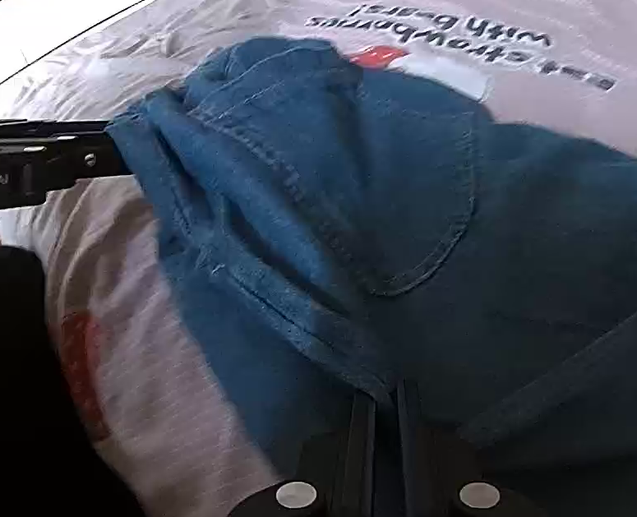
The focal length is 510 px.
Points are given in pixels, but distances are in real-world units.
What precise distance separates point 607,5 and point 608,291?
36.8cm

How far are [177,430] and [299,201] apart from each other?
0.327 ft

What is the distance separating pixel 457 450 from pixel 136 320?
0.174 meters

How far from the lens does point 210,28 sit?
461 mm

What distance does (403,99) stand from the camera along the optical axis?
0.200m

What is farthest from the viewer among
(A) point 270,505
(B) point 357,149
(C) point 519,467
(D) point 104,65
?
(D) point 104,65

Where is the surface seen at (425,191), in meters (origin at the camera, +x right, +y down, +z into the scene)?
(0.037, -0.023, 0.170)

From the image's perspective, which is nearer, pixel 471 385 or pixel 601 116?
pixel 471 385

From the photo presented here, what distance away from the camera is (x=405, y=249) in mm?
161

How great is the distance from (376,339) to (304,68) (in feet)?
0.420

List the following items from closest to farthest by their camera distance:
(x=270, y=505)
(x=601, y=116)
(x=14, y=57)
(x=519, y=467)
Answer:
(x=270, y=505) < (x=519, y=467) < (x=601, y=116) < (x=14, y=57)

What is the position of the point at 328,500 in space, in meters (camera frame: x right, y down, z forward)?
(0.001, 0.039, 0.076)

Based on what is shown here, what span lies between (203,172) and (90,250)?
13.0 cm

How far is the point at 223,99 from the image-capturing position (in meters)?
0.192

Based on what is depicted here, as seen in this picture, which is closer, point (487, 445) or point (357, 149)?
point (487, 445)

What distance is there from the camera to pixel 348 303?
0.437ft

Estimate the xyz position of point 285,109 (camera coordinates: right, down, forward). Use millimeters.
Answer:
(-13, -57, 187)

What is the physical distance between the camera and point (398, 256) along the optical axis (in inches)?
6.28

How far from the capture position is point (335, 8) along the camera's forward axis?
433 mm

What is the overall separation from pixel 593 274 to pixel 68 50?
63.0 cm

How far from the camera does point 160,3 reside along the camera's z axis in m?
0.587

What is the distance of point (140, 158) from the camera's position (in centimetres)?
17.7

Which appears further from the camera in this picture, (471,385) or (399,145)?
(399,145)
